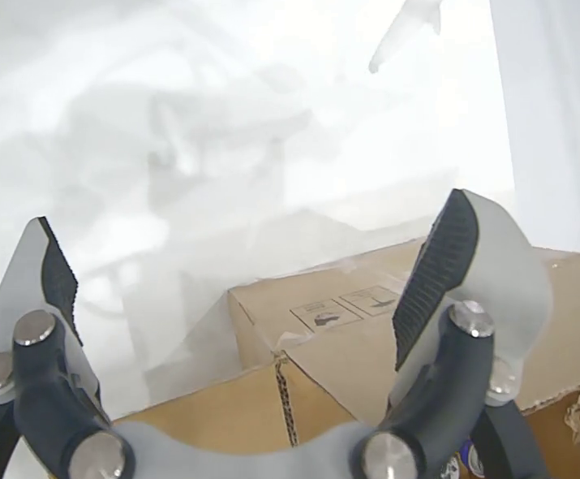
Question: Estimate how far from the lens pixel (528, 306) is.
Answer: 8.0 cm

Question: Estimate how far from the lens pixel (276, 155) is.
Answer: 38.0 cm

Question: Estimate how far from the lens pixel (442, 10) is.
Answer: 40.7 cm

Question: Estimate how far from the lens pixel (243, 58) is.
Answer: 35.5 cm

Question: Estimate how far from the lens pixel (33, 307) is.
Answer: 9.0 cm

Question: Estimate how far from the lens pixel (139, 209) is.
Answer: 34.7 cm

